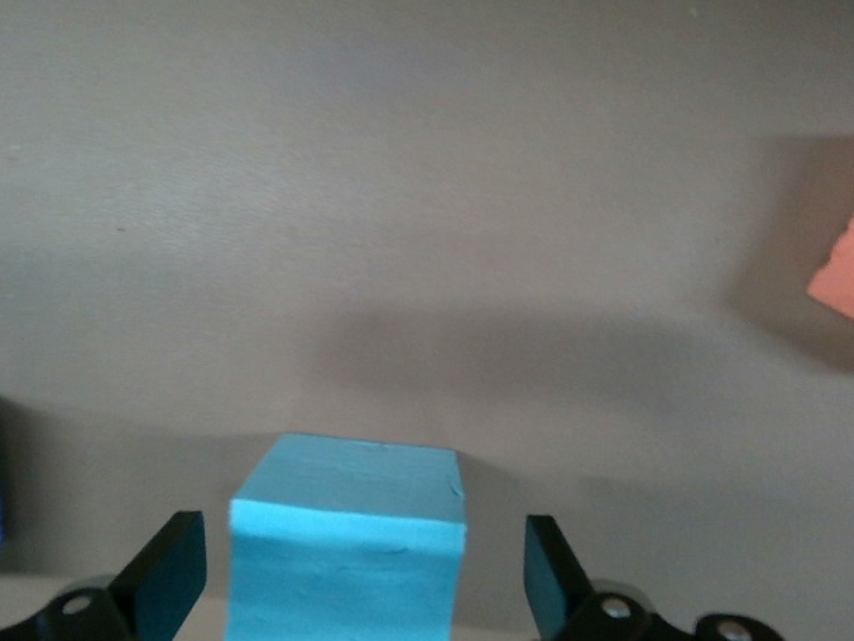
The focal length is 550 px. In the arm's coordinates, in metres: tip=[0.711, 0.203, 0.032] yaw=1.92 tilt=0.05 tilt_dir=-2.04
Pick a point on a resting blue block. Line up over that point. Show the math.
Resting blue block: at (347, 527)
Where the gripper would land: (369, 527)
Gap right in the image ~ -0.003 m
Gap up in the image ~ 0.010 m
Image right, in the arm's axes = (cos(yaw), sin(yaw)) = (cos(1.92), sin(1.92)) = (-0.342, 0.940)
Image up, in the arm's axes = (-sin(yaw), cos(yaw)) = (-0.940, -0.342)
Move = gap right * image right + gap up * image up = -0.003 * (-0.342, 0.940) + 0.010 * (-0.940, -0.342) = (-0.008, -0.006) m
Target = tip + move = (0.711, 0.203) + (-0.008, -0.006) = (0.703, 0.197) m
Length of the move = sqrt((-0.008)**2 + (-0.006)**2) = 0.010 m
Lined up before moving (within 0.02 m)? 0.010 < 0.02, so yes
